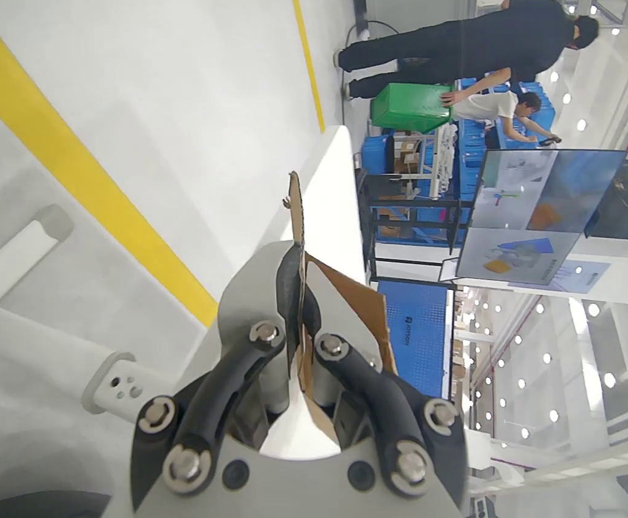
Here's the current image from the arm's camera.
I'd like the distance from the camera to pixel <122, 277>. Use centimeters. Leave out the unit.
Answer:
71.9
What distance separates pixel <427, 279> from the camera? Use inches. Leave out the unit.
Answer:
157.7
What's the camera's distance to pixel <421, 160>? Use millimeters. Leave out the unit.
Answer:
3157
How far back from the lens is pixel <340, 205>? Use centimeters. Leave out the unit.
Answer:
31.2
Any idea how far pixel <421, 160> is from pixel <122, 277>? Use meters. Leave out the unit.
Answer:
3.129
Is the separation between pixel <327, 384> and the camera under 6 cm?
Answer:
No
